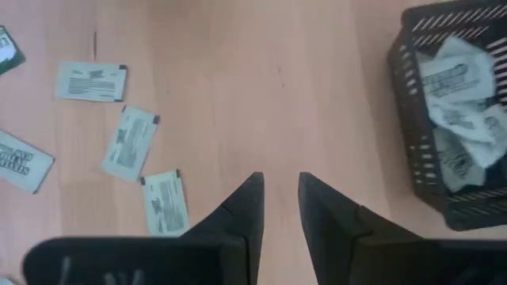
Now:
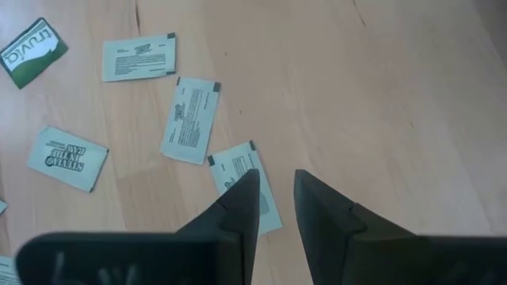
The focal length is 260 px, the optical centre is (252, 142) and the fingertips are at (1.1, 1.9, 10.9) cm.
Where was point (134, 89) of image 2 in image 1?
[84, 109]
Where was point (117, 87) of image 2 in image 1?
[69, 104]
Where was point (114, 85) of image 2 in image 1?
[66, 102]
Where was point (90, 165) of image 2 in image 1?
[36, 171]
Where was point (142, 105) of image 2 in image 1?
[89, 125]
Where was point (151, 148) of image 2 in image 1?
[93, 163]
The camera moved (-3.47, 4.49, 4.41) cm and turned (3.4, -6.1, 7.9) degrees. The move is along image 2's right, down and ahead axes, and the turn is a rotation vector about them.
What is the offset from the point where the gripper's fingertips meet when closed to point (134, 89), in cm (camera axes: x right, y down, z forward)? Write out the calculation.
In image 1: (84, 109)
Lens distortion: small
Without the rotation = (84, 109) rotated by (-3.4, 6.1, -7.9) degrees = (120, 146)
Disparity in y = 146 − 89 = 57 px
Pixels from centre = 146 − 142 = 4 px
Depth = (focal length × move down − pixels from centre × move ahead) ÷ disparity = (260 × 4.49 − 4 × 4.41) ÷ 57 = (1167.4 − 17.64) ÷ 57 = 1149.76 ÷ 57 = 20.2 cm
Right of the camera ≈ -9.3 cm
Down from the camera ≈ -4.2 cm
From the fingertips = (right, down, depth) − fingertips = (-9.3, -4.2, 20.2) − (1.1, 1.9, 10.9) = (-10.4, -6.1, 9.3) cm
Between the fingers? no
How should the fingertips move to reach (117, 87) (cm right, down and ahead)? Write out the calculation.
In image 1: (69, 104)
Lens distortion: small
Without the rotation = (69, 104) rotated by (-3.4, 6.1, -7.9) degrees = (106, 143)
Disparity in y = 143 − 87 = 56 px
Pixels from centre = 143 − 142 = 1 px
Depth = (focal length × move down − pixels from centre × move ahead) ÷ disparity = (260 × 4.49 − 1 × 4.41) ÷ 56 = (1167.4 − 4.41) ÷ 56 = 1162.99 ÷ 56 = 20.8 cm
Right of the camera ≈ -10.9 cm
Down from the camera ≈ -4.5 cm
From the fingertips = (right, down, depth) − fingertips = (-10.9, -4.5, 20.8) − (1.1, 1.9, 10.9) = (-12.0, -6.4, 9.9) cm
Between the fingers? no
